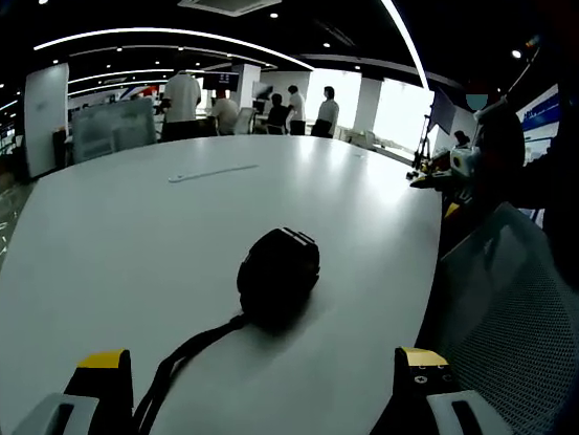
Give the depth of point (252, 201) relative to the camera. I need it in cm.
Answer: ~42.6 centimeters
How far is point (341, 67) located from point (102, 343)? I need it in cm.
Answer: ~701.1 centimeters
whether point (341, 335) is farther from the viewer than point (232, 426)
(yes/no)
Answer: Yes
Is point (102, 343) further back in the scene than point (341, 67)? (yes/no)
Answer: No
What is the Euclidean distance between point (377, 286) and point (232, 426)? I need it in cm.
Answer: ~24.2 centimeters
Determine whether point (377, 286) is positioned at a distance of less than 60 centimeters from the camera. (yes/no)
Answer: Yes
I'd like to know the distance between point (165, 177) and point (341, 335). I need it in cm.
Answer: ~50.8 centimeters
